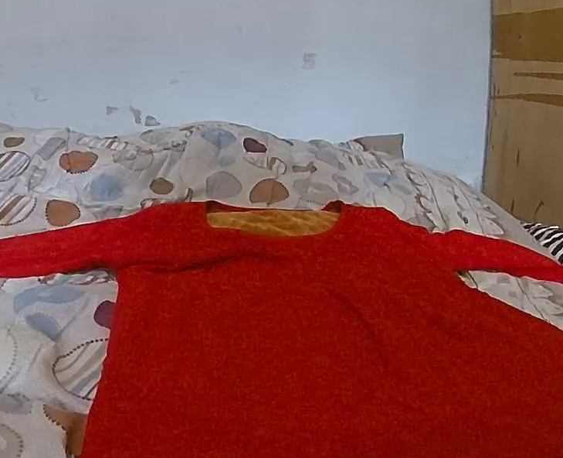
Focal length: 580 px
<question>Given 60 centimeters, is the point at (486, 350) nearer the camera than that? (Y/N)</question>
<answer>Y</answer>
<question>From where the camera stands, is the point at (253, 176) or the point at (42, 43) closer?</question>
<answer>the point at (253, 176)</answer>
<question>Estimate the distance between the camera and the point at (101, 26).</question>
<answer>160.9 centimeters</answer>
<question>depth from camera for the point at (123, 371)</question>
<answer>37.4 centimeters</answer>
